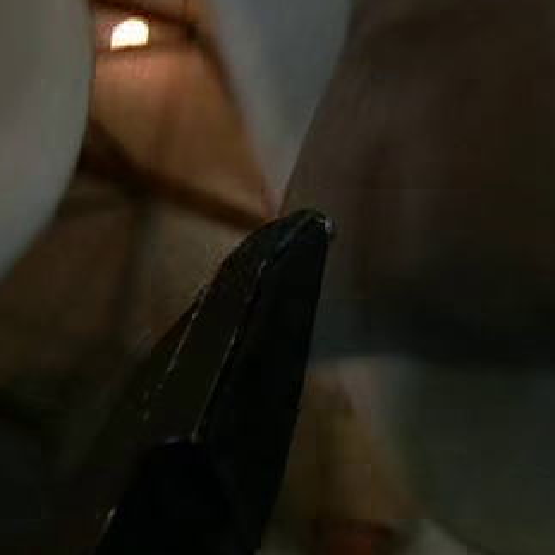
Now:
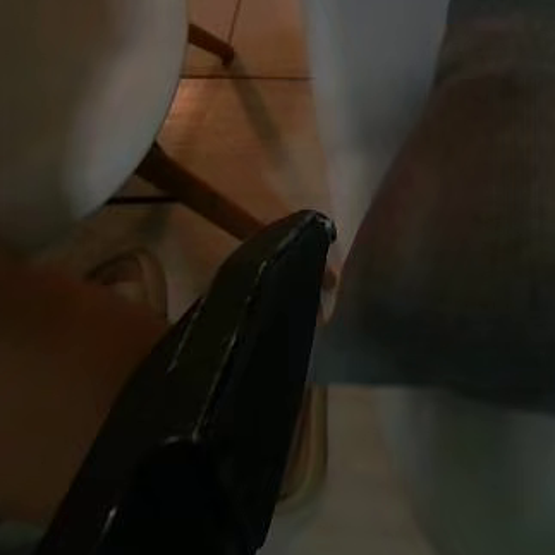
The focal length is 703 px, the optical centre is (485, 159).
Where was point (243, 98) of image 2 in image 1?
[207, 62]
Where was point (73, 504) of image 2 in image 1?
on the gripper
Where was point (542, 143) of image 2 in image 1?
[459, 79]
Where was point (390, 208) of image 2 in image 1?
[313, 169]
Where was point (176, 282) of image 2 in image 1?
[167, 256]
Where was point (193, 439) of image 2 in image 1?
on the gripper
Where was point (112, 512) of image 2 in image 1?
on the gripper
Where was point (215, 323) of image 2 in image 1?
on the gripper
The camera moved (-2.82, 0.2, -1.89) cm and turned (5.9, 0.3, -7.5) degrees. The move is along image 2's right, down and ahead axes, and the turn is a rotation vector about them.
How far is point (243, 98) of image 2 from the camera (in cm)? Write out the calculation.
Match in image 1: (207, 62)
Lens distortion: small
With the camera's turn undone = (207, 62) rotated by (-5.9, -0.3, 7.5) degrees = (216, 99)
Shift in x = 216 − 243 = -27 px
Pixels from centre = 216 − 485 = -269 px
Depth = (focal length × move right − pixels from centre × move ahead) / shift = (703 × (-2.82) − (-269) × (-1.89)) / (-27) = (-1982.46 − 508.41) / (-27) = -2490.87 / (-27) = 92.3 cm
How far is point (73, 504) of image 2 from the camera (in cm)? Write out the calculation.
Match in image 1: it moves with the camera, so can't triangulate
Depth by eye ≈ 6.1 cm
